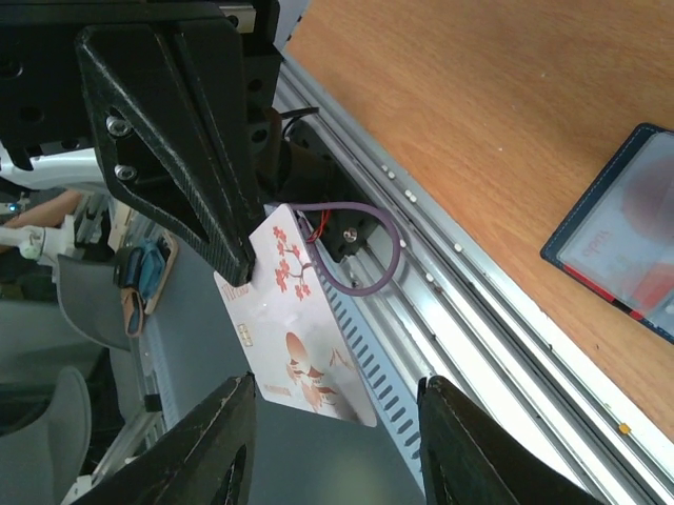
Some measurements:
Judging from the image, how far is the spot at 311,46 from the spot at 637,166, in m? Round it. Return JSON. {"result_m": 0.42}
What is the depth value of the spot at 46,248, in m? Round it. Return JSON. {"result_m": 1.17}
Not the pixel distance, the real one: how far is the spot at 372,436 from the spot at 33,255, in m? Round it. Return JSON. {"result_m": 1.19}
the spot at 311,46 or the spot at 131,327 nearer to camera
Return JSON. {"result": "spot at 311,46"}
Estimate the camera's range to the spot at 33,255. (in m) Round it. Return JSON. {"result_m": 1.15}
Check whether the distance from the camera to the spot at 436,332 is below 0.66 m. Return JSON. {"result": true}
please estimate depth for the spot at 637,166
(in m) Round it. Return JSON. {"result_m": 0.25}
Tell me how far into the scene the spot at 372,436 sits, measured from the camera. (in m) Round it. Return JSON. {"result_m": 0.37}
